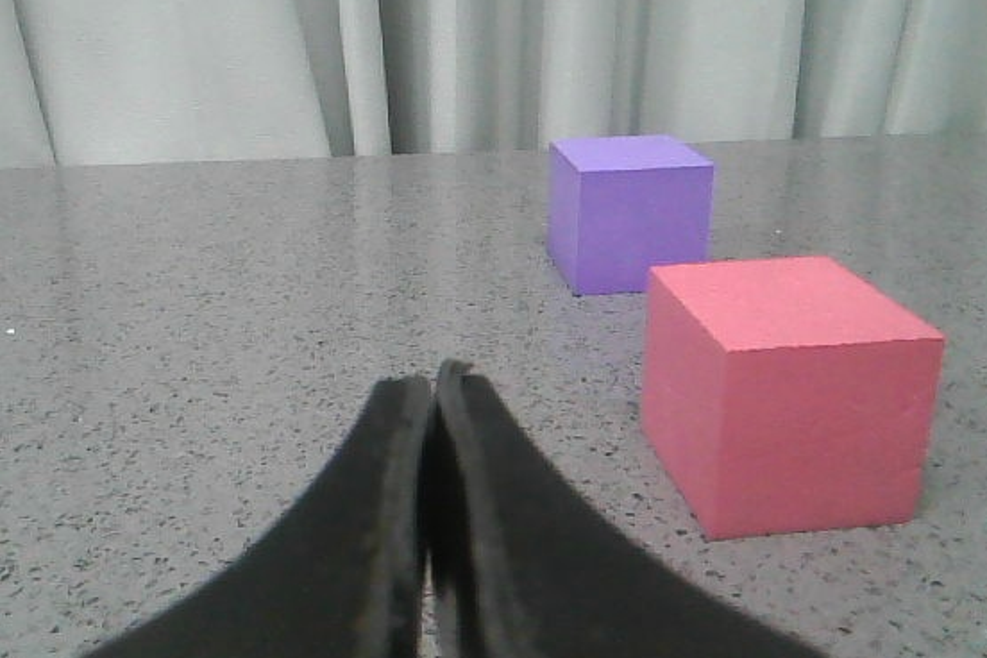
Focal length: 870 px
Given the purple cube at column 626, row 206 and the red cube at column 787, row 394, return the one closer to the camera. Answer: the red cube
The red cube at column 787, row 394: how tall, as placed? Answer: ~5.9 cm
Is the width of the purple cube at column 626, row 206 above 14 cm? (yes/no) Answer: no
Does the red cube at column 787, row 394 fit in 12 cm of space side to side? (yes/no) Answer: yes
